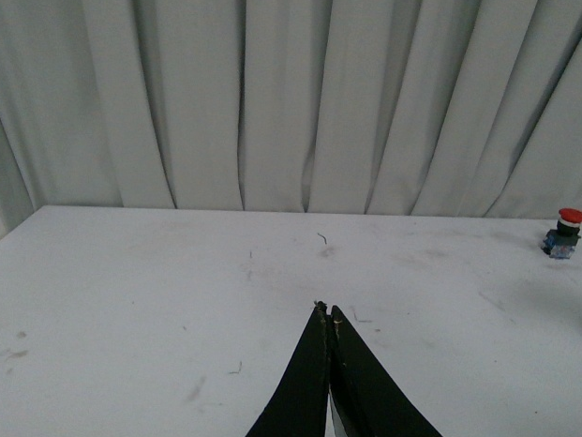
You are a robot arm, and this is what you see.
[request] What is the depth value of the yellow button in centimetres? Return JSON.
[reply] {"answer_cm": null}
[request] what is distance of the white table near column 128, row 306 to the camera
Report lengths in centimetres. Return JSON.
[reply] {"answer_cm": 46.4}
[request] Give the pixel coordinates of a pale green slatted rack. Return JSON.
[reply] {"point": null}
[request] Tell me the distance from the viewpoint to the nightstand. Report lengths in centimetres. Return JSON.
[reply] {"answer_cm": null}
